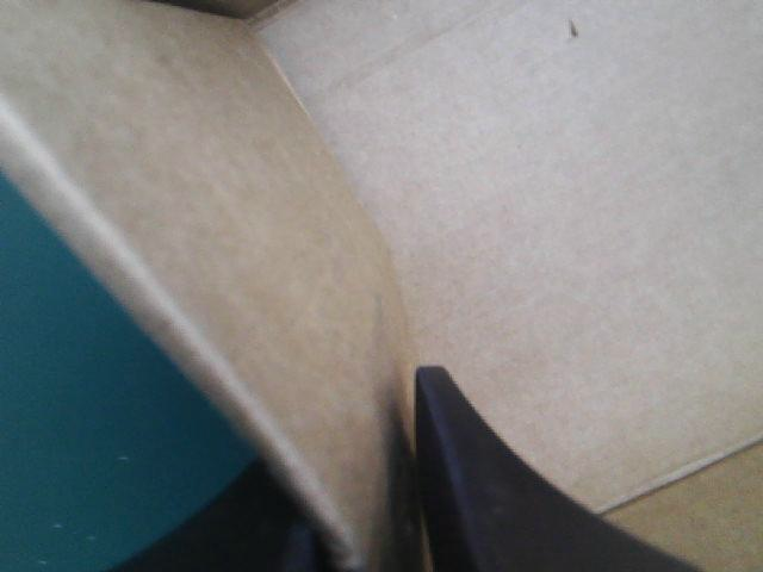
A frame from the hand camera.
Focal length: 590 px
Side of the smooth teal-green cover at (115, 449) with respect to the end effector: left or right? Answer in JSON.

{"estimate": "left"}

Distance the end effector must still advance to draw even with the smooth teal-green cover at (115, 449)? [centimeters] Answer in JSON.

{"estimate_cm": 3.7}

